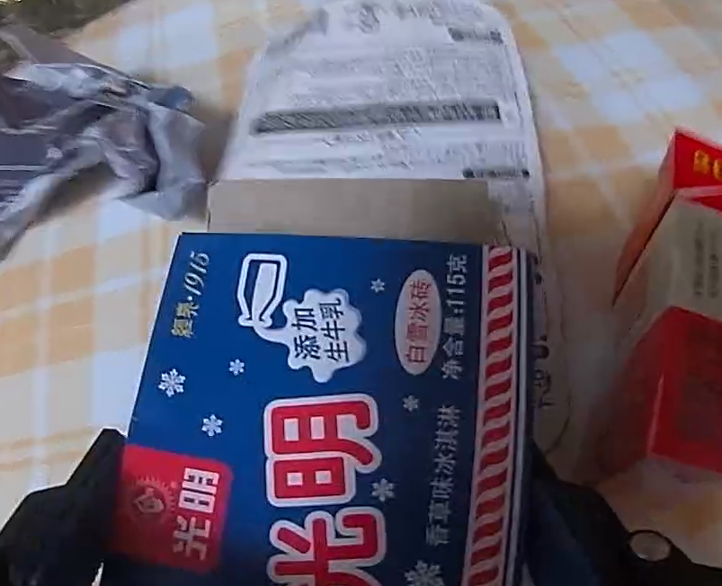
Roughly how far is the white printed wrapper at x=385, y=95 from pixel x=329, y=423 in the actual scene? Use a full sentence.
The vector from the white printed wrapper at x=385, y=95 to pixel x=329, y=423 has a length of 11.7 centimetres.
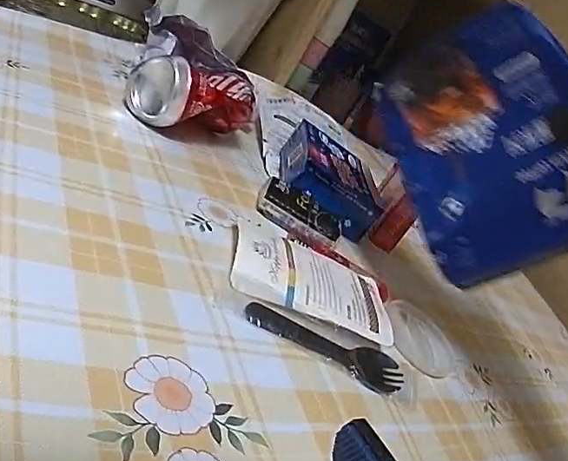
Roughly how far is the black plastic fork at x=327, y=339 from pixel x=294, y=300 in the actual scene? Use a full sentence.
The vector from the black plastic fork at x=327, y=339 to pixel x=294, y=300 has a length of 3.1 centimetres.
